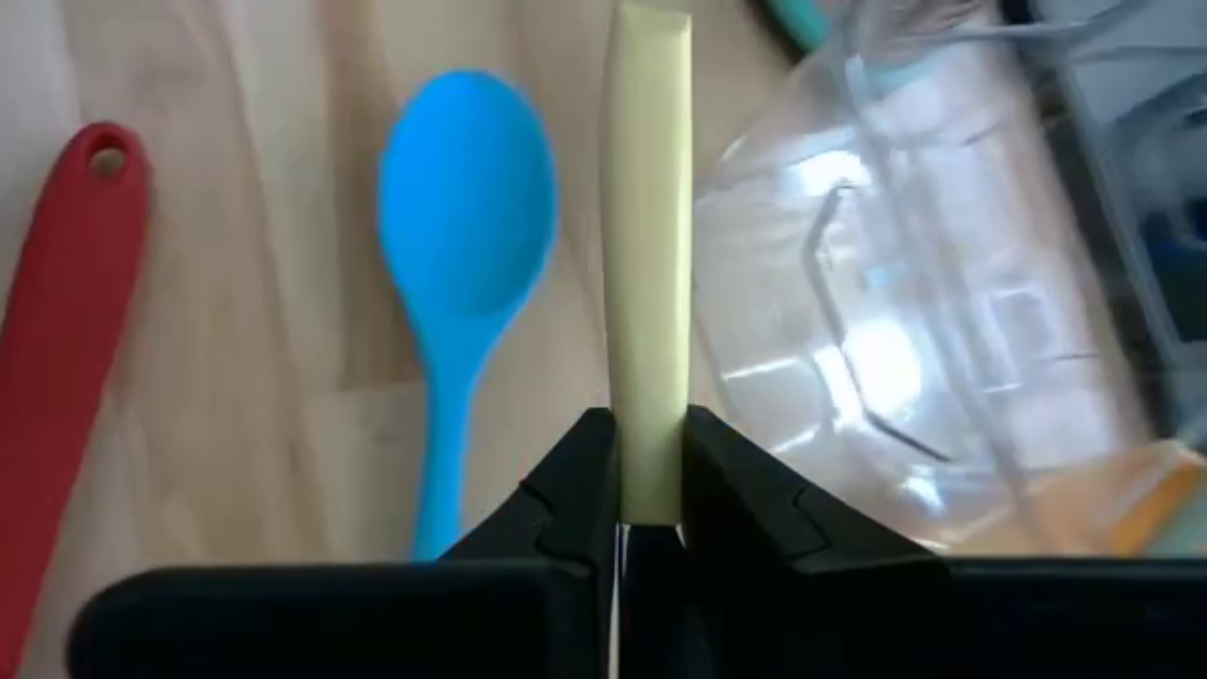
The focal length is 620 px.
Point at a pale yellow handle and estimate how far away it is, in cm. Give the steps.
Position in the image: (647, 125)
Opposite edges: (604, 262), (689, 262)
Size in pixels = 689 - 604 = 85 px
Physical size: about 1.3 cm
Depth = focal length * physical size / size in pixels = 620 * 1.3 / 85 = 9.5 cm
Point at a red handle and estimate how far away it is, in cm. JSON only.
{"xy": [78, 270], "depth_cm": 15.2}
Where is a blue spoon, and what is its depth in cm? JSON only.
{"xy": [466, 191], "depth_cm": 19.8}
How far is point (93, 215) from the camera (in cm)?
15.6
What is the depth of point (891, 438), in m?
0.273
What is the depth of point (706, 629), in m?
0.088
